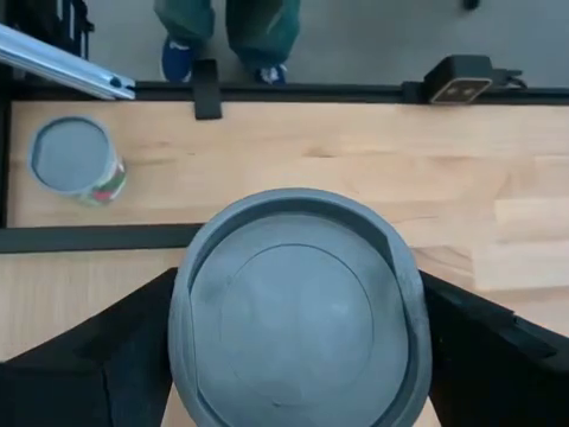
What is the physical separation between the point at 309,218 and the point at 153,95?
0.30 meters

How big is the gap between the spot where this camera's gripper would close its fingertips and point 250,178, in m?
0.26

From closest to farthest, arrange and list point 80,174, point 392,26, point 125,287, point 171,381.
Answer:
point 171,381, point 125,287, point 80,174, point 392,26

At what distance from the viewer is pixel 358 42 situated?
4.516 ft

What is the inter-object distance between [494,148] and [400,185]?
0.12 meters

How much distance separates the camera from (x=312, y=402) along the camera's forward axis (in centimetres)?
9.5

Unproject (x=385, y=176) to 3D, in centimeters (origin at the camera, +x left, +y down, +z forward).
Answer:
(-10.0, -3.7, 39.3)

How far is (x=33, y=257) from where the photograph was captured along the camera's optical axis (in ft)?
0.59

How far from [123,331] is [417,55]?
5.124 ft

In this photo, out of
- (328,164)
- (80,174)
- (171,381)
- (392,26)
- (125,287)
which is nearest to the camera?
(171,381)

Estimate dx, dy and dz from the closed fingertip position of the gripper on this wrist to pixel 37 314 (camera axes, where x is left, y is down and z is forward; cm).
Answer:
(12.4, 3.1, 6.9)

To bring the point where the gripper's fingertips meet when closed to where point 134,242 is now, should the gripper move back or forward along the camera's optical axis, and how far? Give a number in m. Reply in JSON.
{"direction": "forward", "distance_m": 0.057}

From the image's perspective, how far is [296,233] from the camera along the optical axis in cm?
10.8

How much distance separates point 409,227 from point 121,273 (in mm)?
287

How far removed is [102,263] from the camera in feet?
0.62

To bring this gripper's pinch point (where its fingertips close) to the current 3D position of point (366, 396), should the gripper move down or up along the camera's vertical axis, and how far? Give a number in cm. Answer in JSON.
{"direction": "down", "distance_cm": 2.6}

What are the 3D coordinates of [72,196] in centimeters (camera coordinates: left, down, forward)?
(16.2, -1.3, 28.3)

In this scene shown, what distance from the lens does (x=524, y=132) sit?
435mm

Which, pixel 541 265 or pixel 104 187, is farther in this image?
pixel 541 265

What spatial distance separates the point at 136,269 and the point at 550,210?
428 millimetres

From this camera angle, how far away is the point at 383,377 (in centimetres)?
9.6

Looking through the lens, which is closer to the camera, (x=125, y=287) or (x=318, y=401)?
(x=318, y=401)

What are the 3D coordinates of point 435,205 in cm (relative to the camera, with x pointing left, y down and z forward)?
(-15.1, -0.8, 39.9)

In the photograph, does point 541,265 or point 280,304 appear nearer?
point 280,304

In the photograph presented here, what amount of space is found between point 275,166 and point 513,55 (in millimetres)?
1530

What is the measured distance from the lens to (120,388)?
6.2 cm

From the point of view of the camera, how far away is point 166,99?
0.36 m
